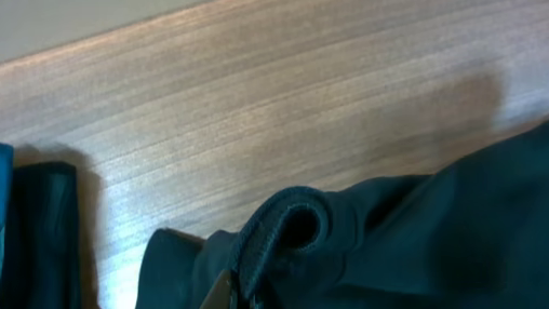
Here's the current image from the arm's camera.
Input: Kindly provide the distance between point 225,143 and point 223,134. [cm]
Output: 1.0 cm
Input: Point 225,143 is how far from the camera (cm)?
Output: 35.9 cm
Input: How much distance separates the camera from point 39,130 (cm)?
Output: 35.6 cm
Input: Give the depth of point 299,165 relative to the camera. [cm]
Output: 35.5 cm
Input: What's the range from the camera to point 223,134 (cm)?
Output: 36.1 cm
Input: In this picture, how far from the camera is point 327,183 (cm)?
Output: 35.2 cm
